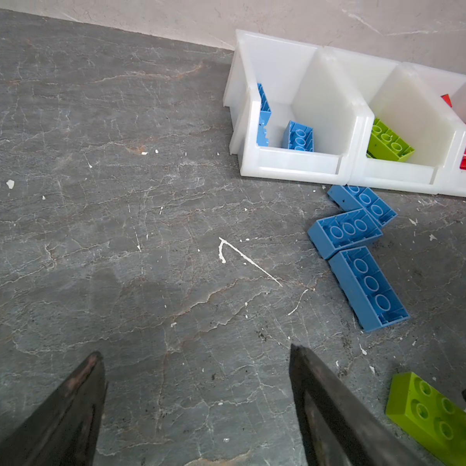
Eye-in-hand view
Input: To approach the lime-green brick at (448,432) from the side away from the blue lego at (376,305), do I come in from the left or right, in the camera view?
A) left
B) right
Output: B
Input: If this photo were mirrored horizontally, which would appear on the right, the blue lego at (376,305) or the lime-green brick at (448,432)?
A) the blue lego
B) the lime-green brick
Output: A
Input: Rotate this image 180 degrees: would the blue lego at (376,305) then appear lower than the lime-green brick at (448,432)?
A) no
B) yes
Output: B
